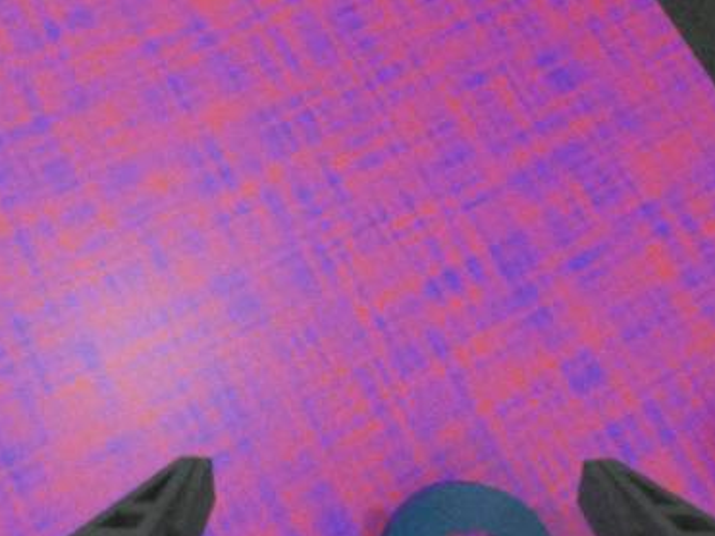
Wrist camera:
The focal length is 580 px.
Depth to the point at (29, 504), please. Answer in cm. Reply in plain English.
Depth: 20.2cm.

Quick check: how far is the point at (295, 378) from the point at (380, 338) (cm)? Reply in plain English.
About 3.7cm apart.

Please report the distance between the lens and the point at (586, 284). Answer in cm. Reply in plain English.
24.1cm or so.

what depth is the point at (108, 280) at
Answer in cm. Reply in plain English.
That's 22.8cm.

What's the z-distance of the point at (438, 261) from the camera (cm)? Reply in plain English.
Depth: 23.9cm.

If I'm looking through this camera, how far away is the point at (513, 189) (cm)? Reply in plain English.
I'd estimate 25.0cm.

